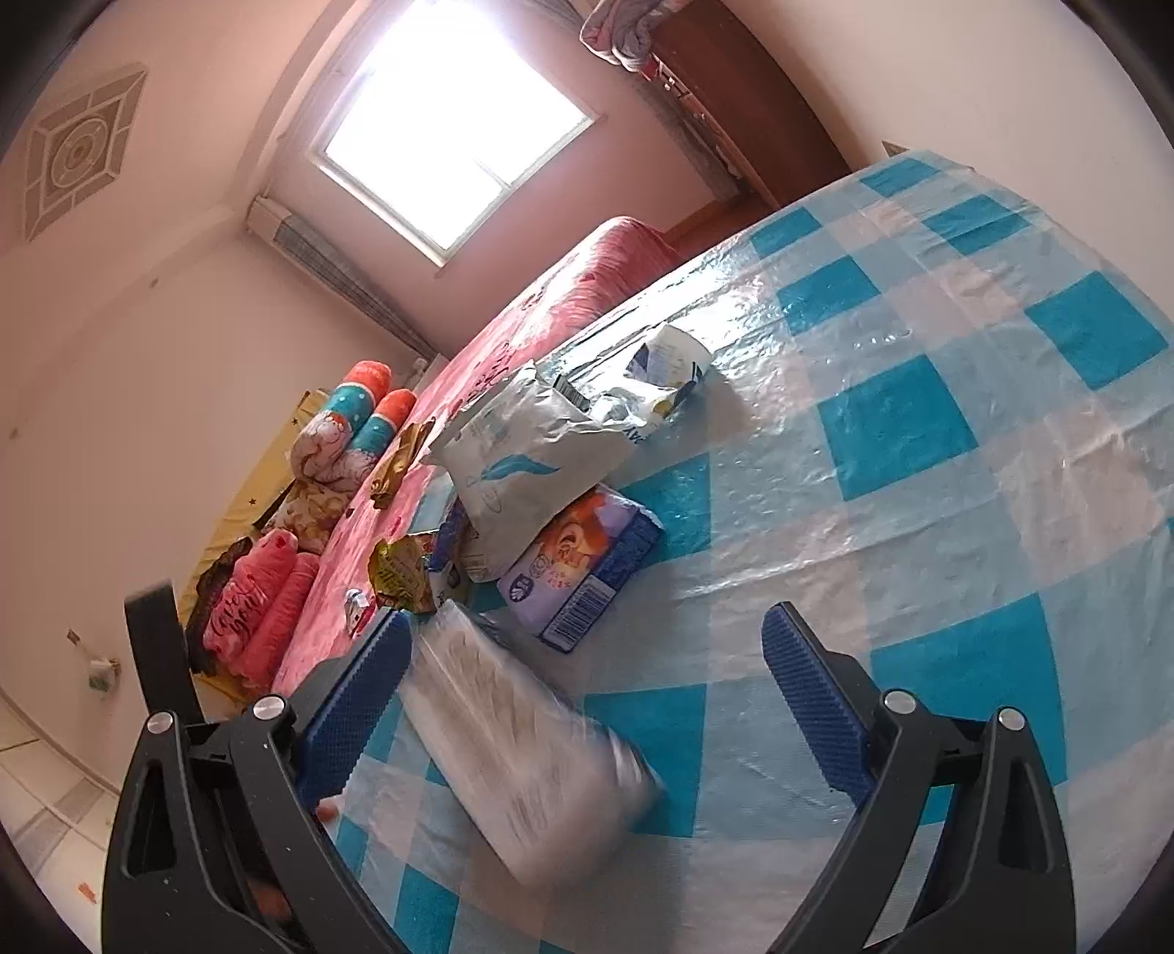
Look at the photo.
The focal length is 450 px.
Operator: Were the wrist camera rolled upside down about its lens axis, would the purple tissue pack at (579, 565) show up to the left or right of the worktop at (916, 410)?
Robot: Right.
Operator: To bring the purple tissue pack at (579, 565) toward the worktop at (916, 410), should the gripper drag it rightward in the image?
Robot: Yes.
